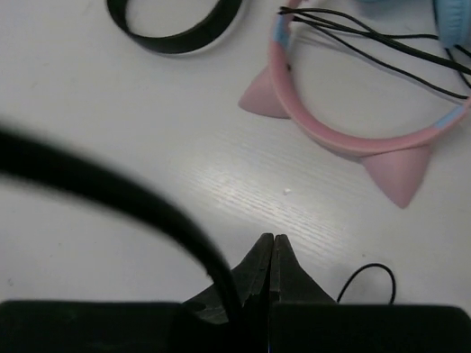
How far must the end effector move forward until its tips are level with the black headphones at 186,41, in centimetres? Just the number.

23.7

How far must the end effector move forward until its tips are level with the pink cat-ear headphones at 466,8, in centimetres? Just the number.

16.6

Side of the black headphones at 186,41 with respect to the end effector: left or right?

left

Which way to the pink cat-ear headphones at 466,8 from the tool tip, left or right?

right

